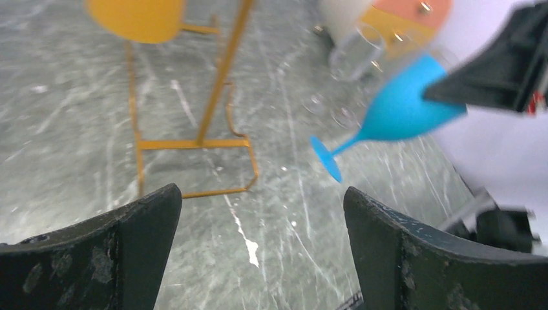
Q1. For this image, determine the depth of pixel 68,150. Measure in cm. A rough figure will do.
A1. 34 centimetres

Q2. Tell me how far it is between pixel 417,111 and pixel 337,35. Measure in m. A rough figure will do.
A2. 0.40 metres

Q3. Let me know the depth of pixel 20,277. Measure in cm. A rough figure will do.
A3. 6 centimetres

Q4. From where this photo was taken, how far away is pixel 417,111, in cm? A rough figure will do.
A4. 30 centimetres

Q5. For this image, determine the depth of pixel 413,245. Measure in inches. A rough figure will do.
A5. 3 inches

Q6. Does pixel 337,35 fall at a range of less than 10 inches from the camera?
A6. no

